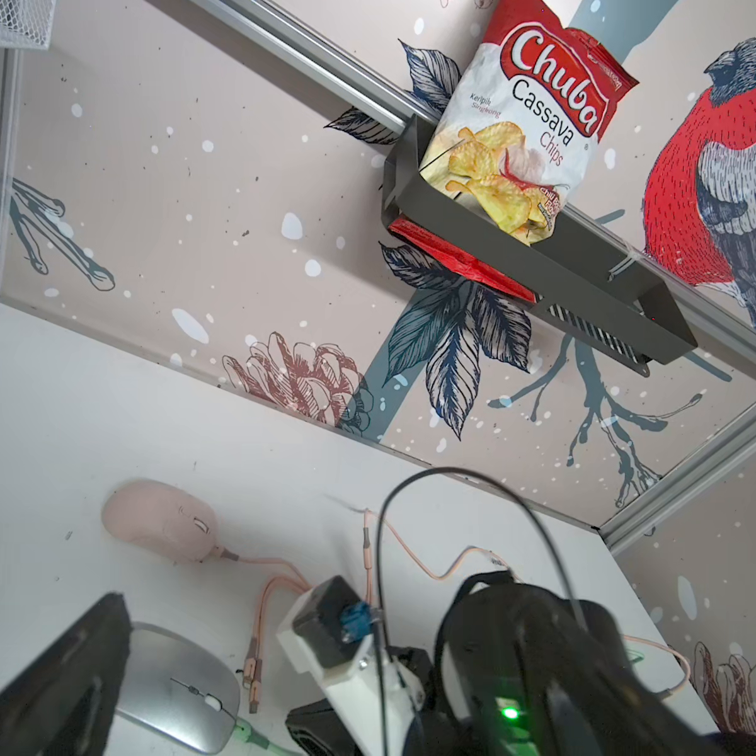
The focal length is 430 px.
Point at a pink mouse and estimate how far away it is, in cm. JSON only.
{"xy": [155, 515], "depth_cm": 40.4}
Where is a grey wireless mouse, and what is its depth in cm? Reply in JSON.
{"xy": [177, 686], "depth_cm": 34.0}
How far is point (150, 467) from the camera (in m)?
0.48
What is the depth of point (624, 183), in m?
0.56
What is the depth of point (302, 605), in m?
0.25
